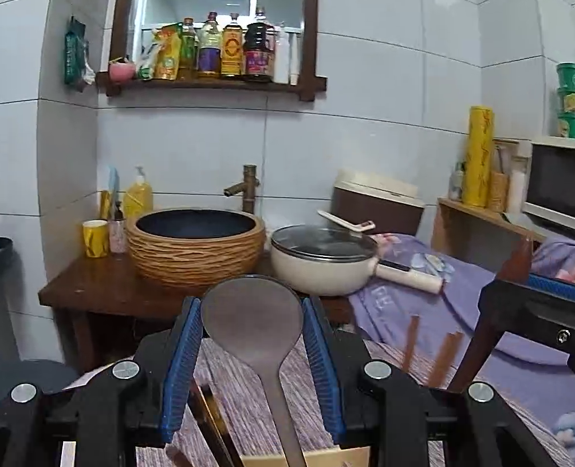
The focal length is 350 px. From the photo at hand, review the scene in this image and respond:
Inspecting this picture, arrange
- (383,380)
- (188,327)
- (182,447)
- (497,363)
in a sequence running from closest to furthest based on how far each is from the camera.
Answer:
(383,380) < (188,327) < (182,447) < (497,363)

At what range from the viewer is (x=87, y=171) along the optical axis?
1014 mm

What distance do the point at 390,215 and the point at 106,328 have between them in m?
0.90

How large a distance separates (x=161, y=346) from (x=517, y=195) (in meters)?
1.20

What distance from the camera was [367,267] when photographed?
844 millimetres

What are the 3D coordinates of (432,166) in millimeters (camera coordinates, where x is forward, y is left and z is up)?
(1282, -571, 253)

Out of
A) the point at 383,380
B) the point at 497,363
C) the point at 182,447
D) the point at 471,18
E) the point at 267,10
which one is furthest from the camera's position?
the point at 471,18

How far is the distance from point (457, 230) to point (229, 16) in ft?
3.87

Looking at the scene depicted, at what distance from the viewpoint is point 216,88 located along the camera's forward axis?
3.594ft

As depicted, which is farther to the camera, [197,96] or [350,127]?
[350,127]

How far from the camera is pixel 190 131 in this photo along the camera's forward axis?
3.676ft

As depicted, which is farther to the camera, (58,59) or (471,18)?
(471,18)

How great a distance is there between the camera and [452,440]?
6.8 centimetres

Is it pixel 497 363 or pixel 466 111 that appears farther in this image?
pixel 466 111

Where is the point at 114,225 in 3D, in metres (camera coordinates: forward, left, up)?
(1.015, 0.542, 0.020)

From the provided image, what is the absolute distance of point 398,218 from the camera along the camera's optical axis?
3.422 feet

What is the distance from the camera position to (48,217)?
0.78 m

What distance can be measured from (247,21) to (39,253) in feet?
3.15

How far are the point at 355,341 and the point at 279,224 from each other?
3.786 ft

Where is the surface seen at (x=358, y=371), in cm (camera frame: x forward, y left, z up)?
(8.5, -1.9, -3.5)

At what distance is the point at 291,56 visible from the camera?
107.5cm

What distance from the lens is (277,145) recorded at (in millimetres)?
1176

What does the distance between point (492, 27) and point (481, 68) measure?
0.20m
